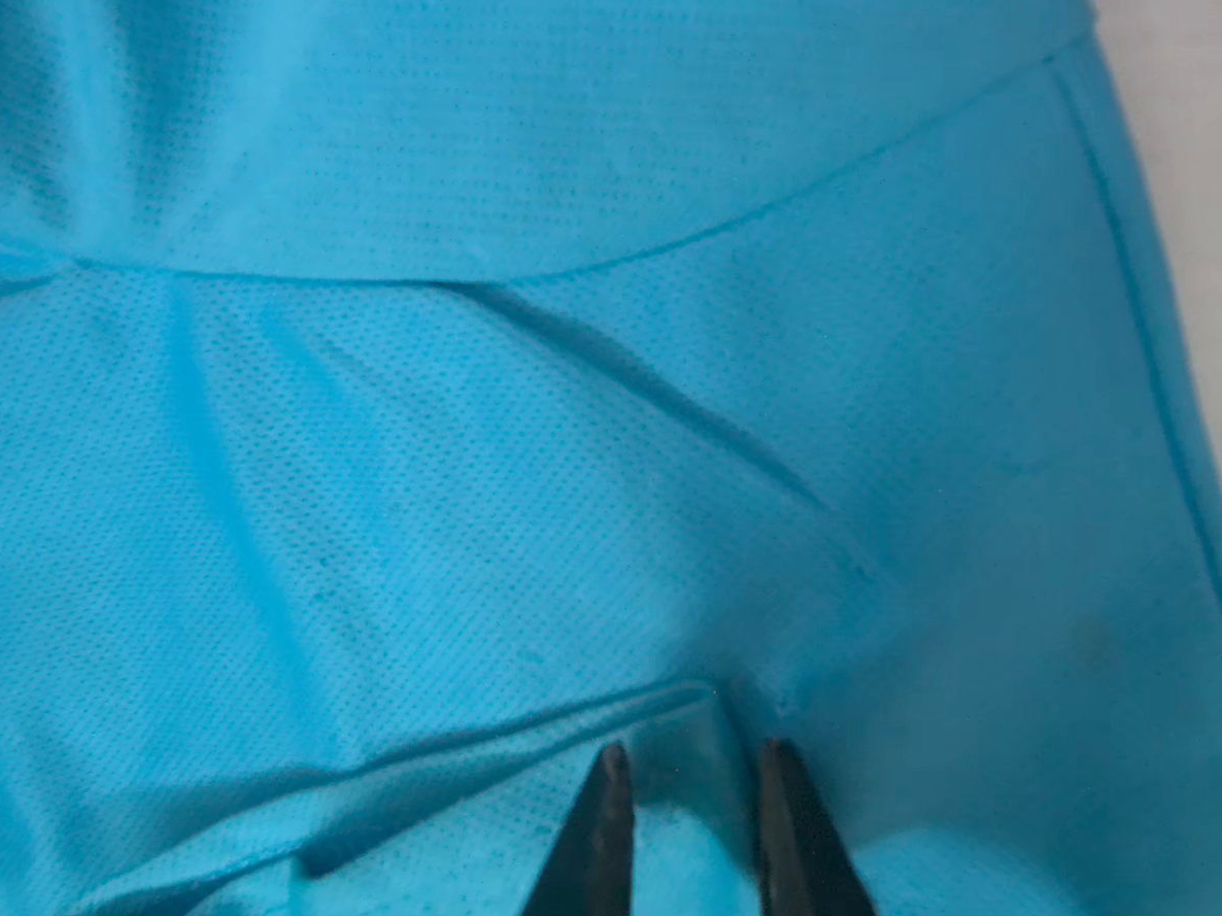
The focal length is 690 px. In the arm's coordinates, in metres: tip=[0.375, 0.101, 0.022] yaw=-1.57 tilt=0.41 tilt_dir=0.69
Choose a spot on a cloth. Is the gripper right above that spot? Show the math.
Cloth: at (470, 334)
Spot straight below the gripper: (688, 775)
Gap right in the picture: about -0.031 m
Gap up in the picture: about 0.056 m
Picture right, in the arm's axes = (cos(yaw), sin(yaw)) = (cos(-1.57), sin(-1.57)) = (0.001, -1.000)
Picture up, in the arm's axes = (-sin(yaw), cos(yaw)) = (1.000, 0.001)
Move = gap right * picture right + gap up * picture up = -0.031 * (0.001, -1.000) + 0.056 * (1.000, 0.001) = (0.056, 0.031) m
Goal = tip + move = (0.375, 0.101) + (0.056, 0.031) = (0.431, 0.132) m
Distance to move = sqrt(0.056^2 + 0.031^2) = 0.064 m
Lined up (within 0.02 m)? 0.064 >= 0.02, so no
